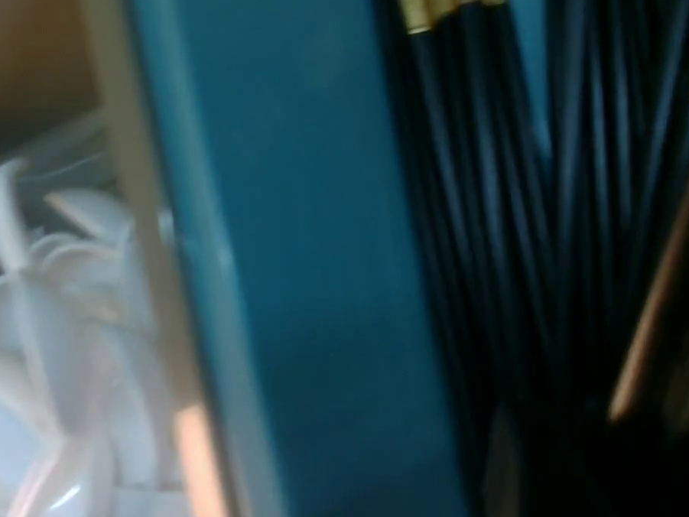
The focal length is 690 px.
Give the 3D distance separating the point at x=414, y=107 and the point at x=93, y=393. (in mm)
Looks like 146 millimetres.
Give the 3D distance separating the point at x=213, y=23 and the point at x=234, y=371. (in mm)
Looks like 93 millimetres.
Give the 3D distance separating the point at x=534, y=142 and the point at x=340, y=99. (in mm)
Looks like 59 millimetres.
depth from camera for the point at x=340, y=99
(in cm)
That's 21.4 centimetres.
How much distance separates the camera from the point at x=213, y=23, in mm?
It's 186 millimetres away.
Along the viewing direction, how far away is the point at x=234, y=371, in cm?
The point at x=234, y=371 sits about 18.0 centimetres away.
